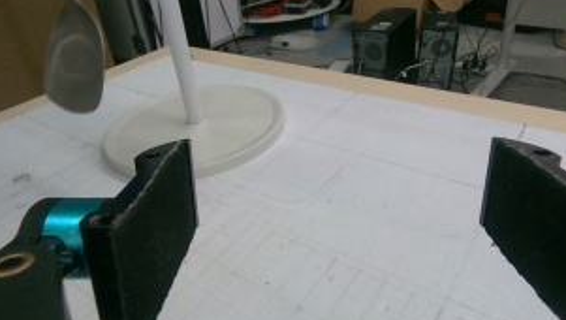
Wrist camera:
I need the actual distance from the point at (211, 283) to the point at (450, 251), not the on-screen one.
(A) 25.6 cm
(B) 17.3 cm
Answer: (B)
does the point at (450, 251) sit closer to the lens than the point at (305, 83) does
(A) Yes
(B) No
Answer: (A)
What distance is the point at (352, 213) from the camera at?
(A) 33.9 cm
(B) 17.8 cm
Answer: (A)
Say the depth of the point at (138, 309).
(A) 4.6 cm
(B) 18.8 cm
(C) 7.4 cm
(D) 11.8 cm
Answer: (C)
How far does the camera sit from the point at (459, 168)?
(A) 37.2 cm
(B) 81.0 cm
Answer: (A)
